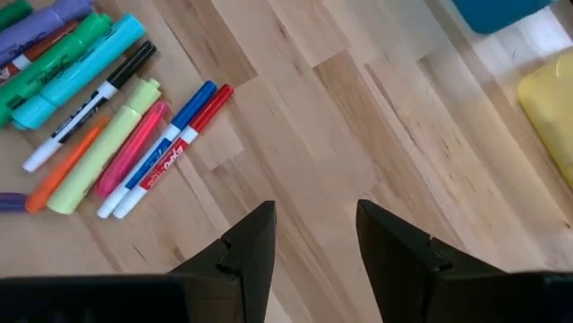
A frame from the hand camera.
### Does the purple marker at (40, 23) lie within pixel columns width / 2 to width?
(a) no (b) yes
(a) no

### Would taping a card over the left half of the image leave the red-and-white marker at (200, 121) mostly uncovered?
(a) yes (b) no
(b) no

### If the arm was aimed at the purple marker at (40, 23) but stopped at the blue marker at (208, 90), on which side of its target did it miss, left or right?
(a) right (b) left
(a) right

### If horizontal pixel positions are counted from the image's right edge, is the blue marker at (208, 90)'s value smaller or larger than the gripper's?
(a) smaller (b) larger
(b) larger

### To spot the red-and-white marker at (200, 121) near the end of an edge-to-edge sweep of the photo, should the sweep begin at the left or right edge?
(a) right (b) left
(a) right

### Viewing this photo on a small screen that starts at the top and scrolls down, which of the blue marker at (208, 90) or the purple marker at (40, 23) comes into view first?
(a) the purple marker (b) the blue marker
(a) the purple marker

